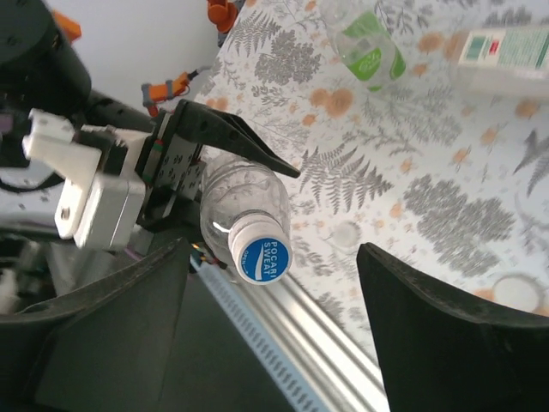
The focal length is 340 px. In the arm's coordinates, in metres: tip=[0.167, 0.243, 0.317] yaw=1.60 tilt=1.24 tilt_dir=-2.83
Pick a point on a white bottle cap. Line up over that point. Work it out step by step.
White bottle cap: pixel (260, 246)
Where the gripper would land: (445, 279)
Gap right in the picture: about -0.015 m
Gap up in the picture: about 0.003 m
Picture right, in the arm's axes = (cos(yaw), sin(yaw)) = (cos(1.60), sin(1.60)) = (-0.029, 1.000)
Picture up, in the arm's axes = (-sin(yaw), cos(yaw)) = (-1.000, -0.029)
Move = gap right * picture right + gap up * picture up = -0.015 * (-0.029, 1.000) + 0.003 * (-1.000, -0.029) = (-0.003, -0.015) m
Goal = tip + move = (0.167, 0.243) + (-0.003, -0.015) = (0.164, 0.228) m
Length of the move = sqrt((-0.003)^2 + (-0.015)^2) = 0.015 m
Lined up before moving (within 0.02 m)? 0.015 < 0.02, so yes
